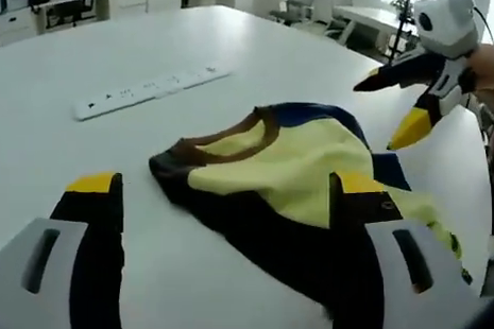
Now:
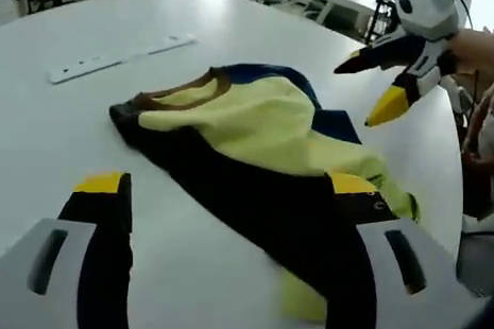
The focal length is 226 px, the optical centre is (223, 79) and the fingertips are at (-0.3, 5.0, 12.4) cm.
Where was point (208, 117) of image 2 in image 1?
[269, 178]
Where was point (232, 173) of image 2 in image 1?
[295, 237]
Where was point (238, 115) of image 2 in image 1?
[303, 173]
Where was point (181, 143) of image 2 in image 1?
[240, 206]
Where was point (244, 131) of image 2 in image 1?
[309, 191]
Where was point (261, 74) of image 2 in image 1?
[311, 116]
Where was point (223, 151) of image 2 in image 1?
[287, 214]
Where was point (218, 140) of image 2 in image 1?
[281, 203]
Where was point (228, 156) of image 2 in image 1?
[292, 219]
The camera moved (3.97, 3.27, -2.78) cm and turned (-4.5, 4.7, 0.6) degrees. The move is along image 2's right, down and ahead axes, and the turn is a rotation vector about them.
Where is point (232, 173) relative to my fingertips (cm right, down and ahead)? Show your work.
In image 1: (295, 237)
Lens distortion: too large to triangulate
Depth by eye: about 18.5 cm
Right of the camera: about 0.8 cm
Down from the camera: about 8.2 cm
From the fingertips = (right, down, depth) - fingertips = (0.8, 8.2, 18.5) - (-0.3, 5.0, 12.4) = (1.1, 3.2, 6.1) cm
If I closed now, would that point be between the fingertips? no
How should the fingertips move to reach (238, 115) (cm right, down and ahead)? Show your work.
In image 1: (303, 173)
Lens distortion: too large to triangulate
Depth by eye: about 21.0 cm
Right of the camera = (x - centre x) * depth / focal length = (238 - 223) * 21.0 / 226 = 1.4 cm
Down from the camera = (y - centre y) * depth / focal length = (115 - 79) * 21.0 / 226 = 3.3 cm
From the fingertips = (right, down, depth) - fingertips = (1.4, 3.3, 21.0) - (-0.3, 5.0, 12.4) = (1.7, -1.7, 8.6) cm
If I closed now, would that point be between the fingertips? no
